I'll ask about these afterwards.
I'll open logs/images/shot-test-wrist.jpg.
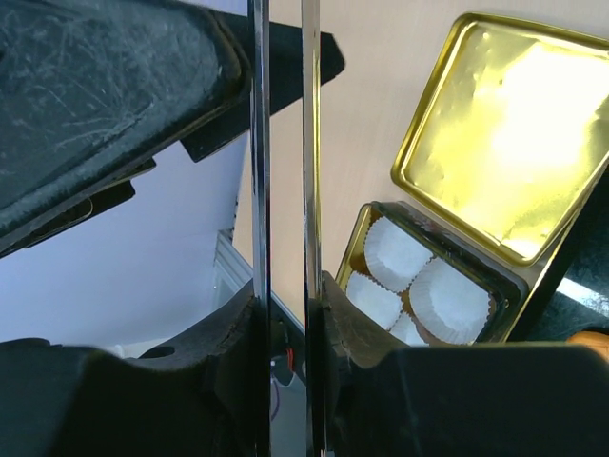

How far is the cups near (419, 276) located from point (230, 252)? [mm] 502
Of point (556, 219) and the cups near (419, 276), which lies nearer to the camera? point (556, 219)
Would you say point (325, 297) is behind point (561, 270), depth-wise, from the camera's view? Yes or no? No.
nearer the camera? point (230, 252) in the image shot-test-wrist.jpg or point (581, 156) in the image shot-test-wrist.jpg point (581, 156) in the image shot-test-wrist.jpg
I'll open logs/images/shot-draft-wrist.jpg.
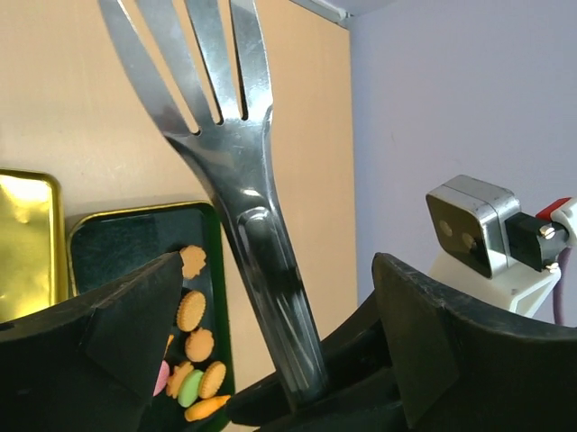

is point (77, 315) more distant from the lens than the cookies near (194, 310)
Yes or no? No.
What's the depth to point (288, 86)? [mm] 576
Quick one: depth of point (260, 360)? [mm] 560
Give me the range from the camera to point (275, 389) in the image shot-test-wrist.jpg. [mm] 682
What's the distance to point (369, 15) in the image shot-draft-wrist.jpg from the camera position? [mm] 713
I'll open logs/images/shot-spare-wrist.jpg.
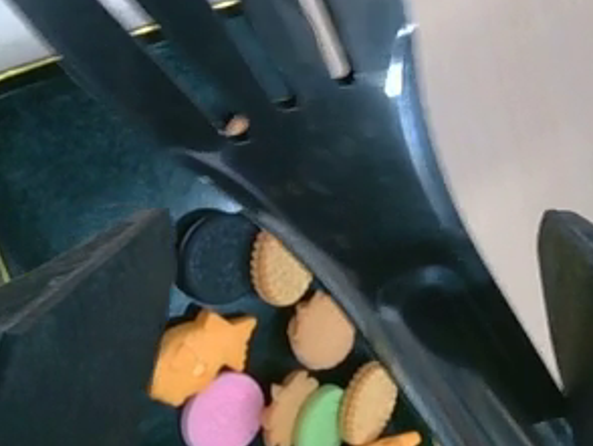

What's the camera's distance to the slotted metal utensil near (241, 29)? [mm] 105
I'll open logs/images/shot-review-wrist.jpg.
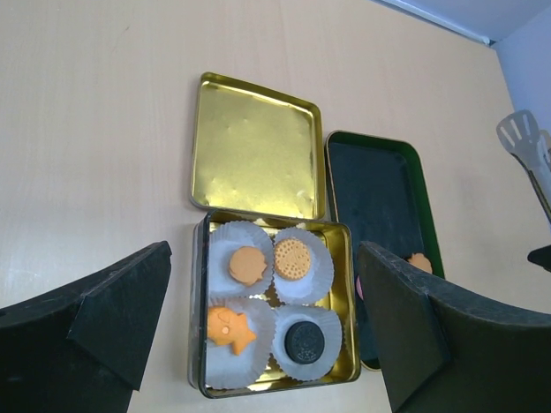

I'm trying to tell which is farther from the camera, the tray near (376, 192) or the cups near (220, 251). tray
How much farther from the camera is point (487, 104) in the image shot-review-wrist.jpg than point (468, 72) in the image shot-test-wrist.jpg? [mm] 386
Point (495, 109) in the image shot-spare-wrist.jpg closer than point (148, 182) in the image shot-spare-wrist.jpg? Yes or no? No.
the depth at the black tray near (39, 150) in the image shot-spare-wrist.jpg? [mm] 362
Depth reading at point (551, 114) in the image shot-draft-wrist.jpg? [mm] 556
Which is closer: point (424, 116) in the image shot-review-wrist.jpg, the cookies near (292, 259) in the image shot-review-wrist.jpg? cookies near (292, 259) in the image shot-review-wrist.jpg
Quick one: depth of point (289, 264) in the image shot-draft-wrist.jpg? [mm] 136
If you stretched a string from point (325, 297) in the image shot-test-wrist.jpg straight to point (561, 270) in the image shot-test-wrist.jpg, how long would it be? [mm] 270
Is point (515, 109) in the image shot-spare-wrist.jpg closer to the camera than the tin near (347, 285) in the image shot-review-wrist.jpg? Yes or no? No.
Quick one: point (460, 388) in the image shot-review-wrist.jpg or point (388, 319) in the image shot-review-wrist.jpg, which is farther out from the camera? point (388, 319) in the image shot-review-wrist.jpg
